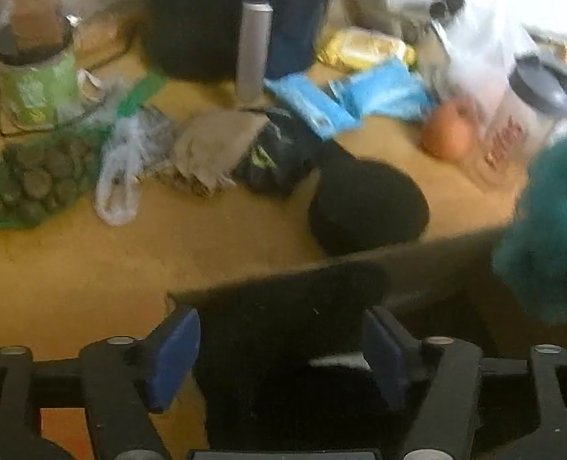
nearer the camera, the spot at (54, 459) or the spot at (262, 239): spot at (54, 459)
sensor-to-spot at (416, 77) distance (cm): 67.8
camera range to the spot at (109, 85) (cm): 59.4
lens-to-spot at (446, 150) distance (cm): 62.0
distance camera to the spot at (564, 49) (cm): 66.9
